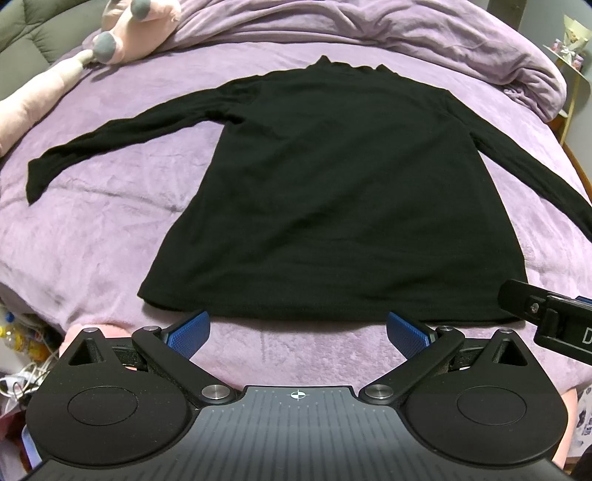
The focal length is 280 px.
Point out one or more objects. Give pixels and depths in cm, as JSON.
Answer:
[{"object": "purple bed", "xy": [110, 207], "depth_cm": 29.3}, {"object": "black shirt", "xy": [333, 192], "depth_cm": 28.4}]

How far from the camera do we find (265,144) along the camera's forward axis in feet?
1.036

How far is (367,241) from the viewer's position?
0.266m

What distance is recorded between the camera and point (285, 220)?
269mm

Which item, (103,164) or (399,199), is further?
(103,164)

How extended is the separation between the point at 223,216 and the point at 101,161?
0.847 feet

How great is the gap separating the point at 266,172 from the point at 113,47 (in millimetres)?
743

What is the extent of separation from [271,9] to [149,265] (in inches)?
29.84

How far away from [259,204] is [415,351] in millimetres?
214

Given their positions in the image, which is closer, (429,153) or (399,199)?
(399,199)

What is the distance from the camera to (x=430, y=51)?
0.577 meters

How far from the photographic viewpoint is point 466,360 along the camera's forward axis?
0.078 meters

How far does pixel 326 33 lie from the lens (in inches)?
24.03

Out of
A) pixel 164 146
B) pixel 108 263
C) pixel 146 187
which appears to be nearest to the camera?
pixel 108 263

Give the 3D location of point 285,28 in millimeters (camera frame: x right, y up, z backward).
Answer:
(-30, 603, -602)

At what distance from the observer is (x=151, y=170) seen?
1.061 feet

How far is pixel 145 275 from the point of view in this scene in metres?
0.254

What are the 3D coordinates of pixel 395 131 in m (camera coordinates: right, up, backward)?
(0.142, 0.161, -0.355)
